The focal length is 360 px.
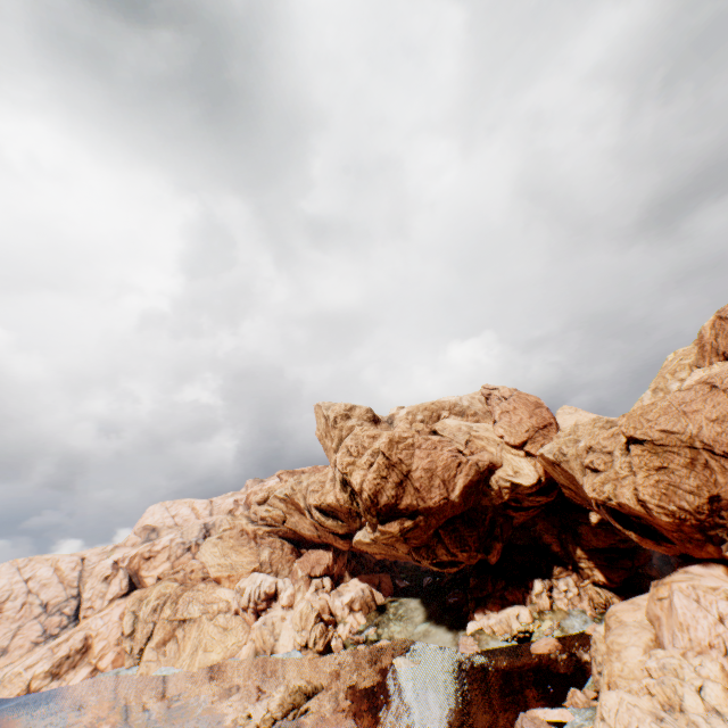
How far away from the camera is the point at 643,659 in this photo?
91.8 ft

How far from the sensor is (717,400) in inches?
1292

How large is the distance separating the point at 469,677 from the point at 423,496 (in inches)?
875

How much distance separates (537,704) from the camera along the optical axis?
124 ft

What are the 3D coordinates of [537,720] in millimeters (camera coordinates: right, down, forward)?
(15384, 31626, 32281)

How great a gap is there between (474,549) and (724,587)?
35.6m

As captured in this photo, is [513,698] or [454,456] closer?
[513,698]

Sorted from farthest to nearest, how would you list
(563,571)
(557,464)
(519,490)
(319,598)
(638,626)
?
(319,598) → (563,571) → (519,490) → (557,464) → (638,626)

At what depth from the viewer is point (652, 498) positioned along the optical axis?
3341cm

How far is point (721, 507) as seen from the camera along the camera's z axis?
3086cm

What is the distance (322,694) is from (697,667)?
44.1 m

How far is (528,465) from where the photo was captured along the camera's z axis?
6072cm

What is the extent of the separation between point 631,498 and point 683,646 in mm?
11421

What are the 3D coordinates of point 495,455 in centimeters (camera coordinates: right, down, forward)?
(2248, 1567, 6228)

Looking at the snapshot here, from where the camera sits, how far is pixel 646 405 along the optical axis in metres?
37.6

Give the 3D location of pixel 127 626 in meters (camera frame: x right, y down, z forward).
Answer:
(-51.67, 57.40, 79.69)

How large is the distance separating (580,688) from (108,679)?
88046 millimetres

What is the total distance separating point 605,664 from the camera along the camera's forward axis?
29688mm

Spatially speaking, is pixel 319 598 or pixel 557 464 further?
pixel 319 598

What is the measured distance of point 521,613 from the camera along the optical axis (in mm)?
59000

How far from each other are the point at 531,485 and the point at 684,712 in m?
35.2

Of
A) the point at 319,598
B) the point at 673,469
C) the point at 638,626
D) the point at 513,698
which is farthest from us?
the point at 319,598

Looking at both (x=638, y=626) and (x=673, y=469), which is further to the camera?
(x=673, y=469)
